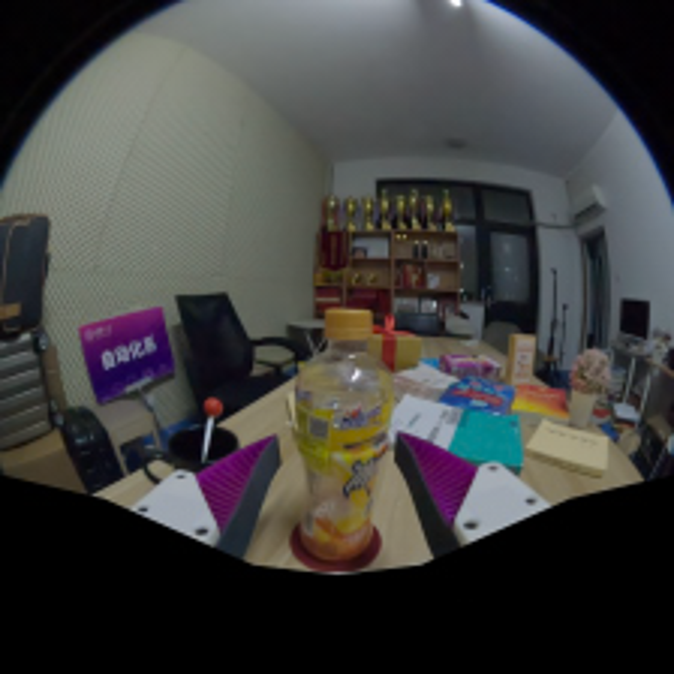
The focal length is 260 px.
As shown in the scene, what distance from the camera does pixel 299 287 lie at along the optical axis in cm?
308.1

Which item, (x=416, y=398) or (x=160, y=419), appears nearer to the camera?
(x=416, y=398)

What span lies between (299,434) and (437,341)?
1.391 meters

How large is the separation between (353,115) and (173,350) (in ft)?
9.569

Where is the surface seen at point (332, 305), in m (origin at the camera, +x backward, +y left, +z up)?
(-3.467, 0.064, 0.404)

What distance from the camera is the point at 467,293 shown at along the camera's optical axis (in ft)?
10.635

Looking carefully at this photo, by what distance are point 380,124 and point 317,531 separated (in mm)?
3442

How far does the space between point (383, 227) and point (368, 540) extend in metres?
3.326

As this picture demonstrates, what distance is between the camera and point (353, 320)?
16.2 centimetres

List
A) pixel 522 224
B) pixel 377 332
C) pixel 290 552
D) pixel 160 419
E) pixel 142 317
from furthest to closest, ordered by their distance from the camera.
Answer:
1. pixel 522 224
2. pixel 160 419
3. pixel 142 317
4. pixel 377 332
5. pixel 290 552

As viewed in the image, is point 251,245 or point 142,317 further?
point 251,245

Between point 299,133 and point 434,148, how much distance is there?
5.892ft

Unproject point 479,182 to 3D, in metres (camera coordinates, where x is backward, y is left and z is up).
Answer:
(-2.847, -2.029, 2.191)

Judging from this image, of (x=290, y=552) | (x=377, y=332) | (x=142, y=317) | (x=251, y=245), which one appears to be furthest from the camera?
(x=251, y=245)

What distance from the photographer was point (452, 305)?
3086 mm

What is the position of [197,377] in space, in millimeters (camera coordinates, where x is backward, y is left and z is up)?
(-1209, 722, -214)

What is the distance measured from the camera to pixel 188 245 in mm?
1474

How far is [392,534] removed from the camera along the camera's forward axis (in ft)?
0.706

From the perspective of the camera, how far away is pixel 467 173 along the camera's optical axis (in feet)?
9.437

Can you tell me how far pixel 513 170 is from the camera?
2599 mm

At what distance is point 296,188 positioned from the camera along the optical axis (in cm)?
266.4

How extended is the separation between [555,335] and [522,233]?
1.561 metres

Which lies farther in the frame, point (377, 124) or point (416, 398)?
point (377, 124)
